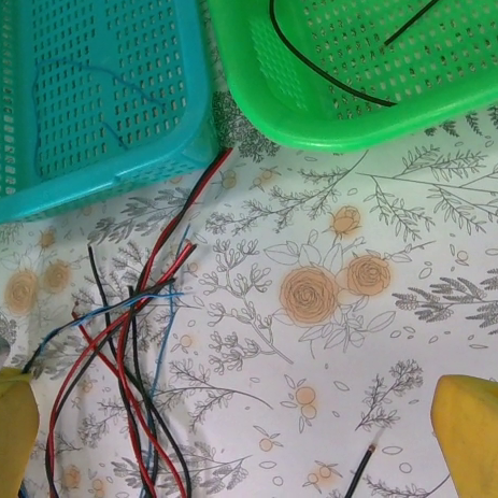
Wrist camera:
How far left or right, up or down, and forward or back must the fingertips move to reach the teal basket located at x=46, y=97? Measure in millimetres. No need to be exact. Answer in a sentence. The arm brings its fingertips to the teal basket located at x=46, y=97 by translating the gripper 177 millimeters to the left, 25 millimeters up and 359 millimeters forward.
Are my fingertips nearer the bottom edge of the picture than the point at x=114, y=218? Yes.
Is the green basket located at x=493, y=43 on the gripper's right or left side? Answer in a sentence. To line up with the green basket located at x=493, y=43, the gripper must shift right.
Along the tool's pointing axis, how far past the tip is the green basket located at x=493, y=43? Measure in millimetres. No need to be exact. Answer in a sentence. Looking down the gripper's axis, the fingertips are behind the green basket located at x=493, y=43 by 224 millimeters.
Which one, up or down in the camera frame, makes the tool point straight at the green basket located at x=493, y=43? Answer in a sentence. To be aimed dead at the green basket located at x=493, y=43, I should move in my camera view up.
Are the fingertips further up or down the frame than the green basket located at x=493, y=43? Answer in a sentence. In the frame, the fingertips appear further down.
